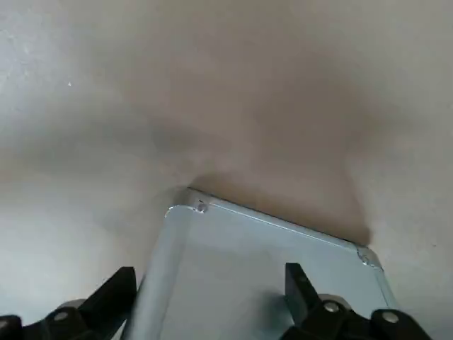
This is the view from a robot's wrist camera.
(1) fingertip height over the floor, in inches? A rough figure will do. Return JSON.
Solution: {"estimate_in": 2}
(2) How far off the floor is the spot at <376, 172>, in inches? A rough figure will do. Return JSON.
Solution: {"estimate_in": 0}
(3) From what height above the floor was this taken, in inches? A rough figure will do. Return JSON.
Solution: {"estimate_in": 6}
